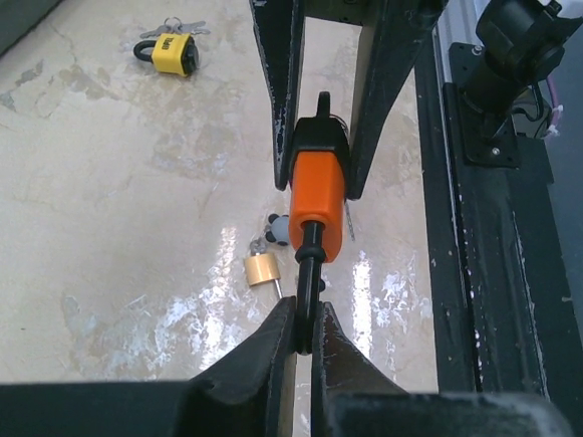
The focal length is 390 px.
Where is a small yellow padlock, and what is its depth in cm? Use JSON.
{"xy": [175, 52], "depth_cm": 42.6}
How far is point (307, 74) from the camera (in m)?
0.48
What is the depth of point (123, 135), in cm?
40.8
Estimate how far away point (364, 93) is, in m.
0.14
